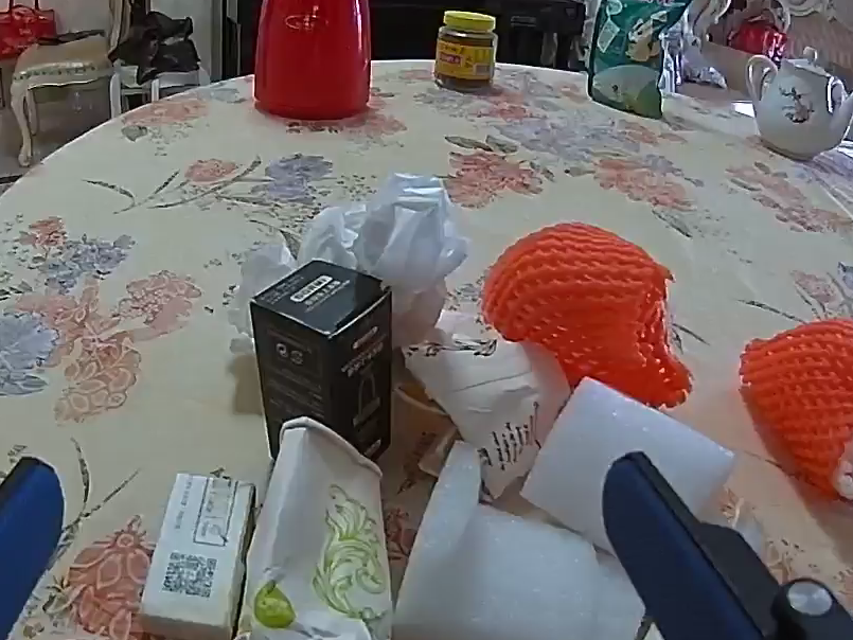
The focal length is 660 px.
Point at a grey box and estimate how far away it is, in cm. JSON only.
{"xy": [322, 322], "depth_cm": 22.7}
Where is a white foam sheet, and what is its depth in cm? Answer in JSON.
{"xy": [516, 600], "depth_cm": 18.2}
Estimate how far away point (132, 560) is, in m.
0.23
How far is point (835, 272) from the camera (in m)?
0.47
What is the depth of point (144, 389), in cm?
31.6
